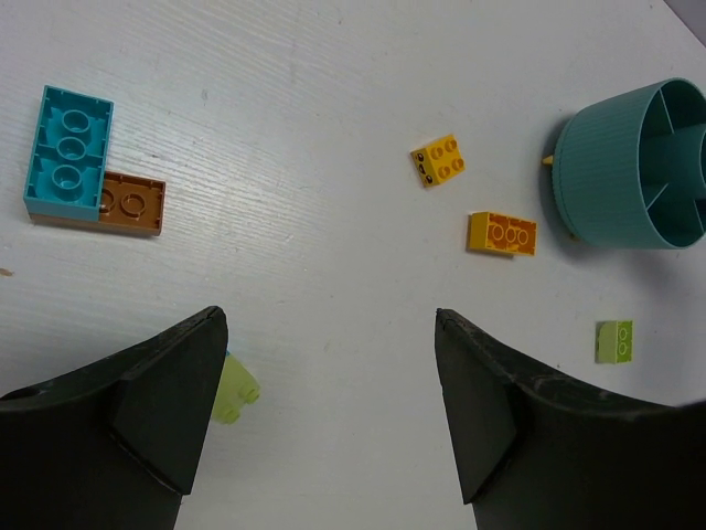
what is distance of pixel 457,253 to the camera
I'd estimate 38 cm.

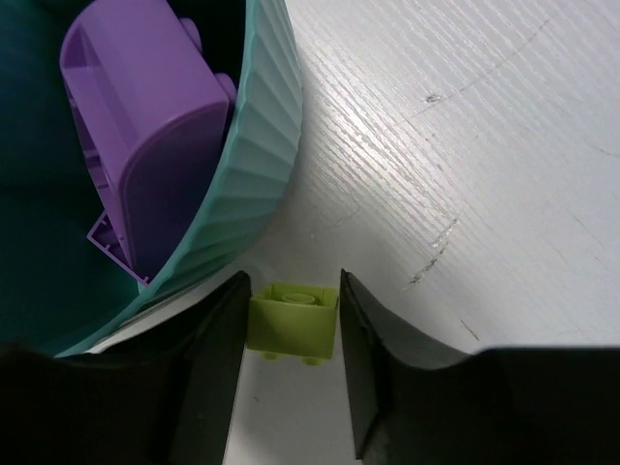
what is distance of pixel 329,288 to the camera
I'd estimate 15 cm.

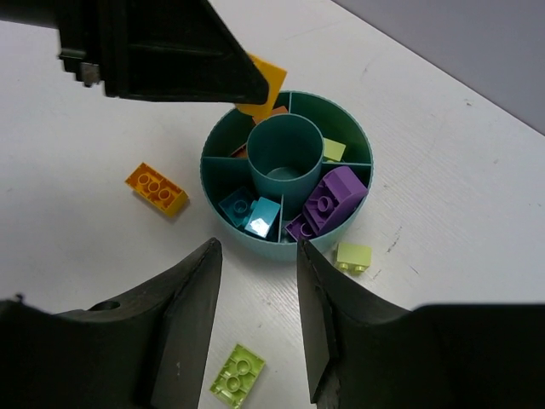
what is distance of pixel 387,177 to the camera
I'd estimate 38 cm.

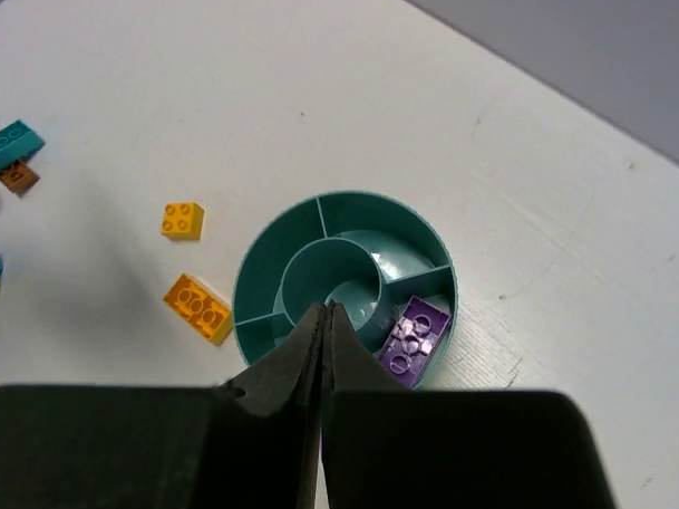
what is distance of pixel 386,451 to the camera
I'd estimate 3 cm.

